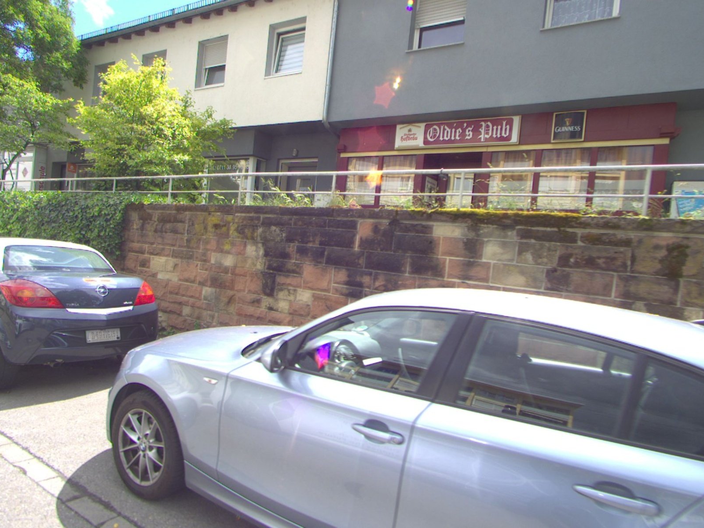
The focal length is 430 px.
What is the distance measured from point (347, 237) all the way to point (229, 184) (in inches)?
320

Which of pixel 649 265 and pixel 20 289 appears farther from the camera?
pixel 20 289

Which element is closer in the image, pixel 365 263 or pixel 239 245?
pixel 365 263

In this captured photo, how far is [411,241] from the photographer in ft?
14.7

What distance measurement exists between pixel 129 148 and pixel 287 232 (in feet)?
14.1

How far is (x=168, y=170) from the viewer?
291 inches

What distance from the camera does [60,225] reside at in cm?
753

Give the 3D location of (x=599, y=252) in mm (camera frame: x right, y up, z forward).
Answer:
(2025, 85, 3664)

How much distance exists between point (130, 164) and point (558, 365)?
7.24 metres

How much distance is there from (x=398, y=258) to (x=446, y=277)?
53 centimetres

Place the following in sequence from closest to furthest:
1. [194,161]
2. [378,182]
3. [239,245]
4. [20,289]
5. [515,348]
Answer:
[515,348]
[20,289]
[239,245]
[194,161]
[378,182]

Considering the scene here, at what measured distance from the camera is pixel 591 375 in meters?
2.76

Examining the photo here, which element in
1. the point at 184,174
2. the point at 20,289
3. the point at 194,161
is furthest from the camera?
the point at 194,161

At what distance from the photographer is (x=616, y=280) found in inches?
143

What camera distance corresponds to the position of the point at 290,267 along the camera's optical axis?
5.24 meters

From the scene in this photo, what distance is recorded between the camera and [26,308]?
149 inches

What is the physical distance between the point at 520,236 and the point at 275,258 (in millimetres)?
2855

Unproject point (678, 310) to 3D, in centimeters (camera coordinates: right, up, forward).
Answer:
(248, -34, 342)

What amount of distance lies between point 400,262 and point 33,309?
11.4 ft

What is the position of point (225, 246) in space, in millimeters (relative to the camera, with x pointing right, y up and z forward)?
(-1718, 224, 5814)

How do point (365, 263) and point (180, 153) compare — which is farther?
point (180, 153)

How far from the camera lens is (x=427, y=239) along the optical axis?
4.39 meters

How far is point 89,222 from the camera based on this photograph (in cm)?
722
